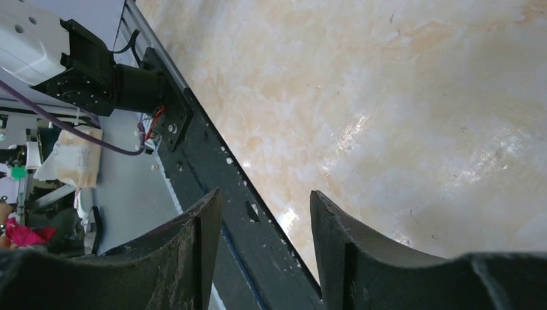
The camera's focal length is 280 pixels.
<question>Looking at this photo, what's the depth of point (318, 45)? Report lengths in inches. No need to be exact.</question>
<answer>The depth is 9in.</answer>
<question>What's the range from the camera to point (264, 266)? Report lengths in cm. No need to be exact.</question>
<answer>About 26cm from the camera.</answer>
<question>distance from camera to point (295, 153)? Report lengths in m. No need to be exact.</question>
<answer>I'd estimate 0.24m.</answer>
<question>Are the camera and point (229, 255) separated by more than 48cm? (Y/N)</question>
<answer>N</answer>
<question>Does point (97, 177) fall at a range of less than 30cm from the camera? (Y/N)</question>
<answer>N</answer>
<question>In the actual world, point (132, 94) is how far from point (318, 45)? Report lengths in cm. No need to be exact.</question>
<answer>I'd say 27cm.</answer>
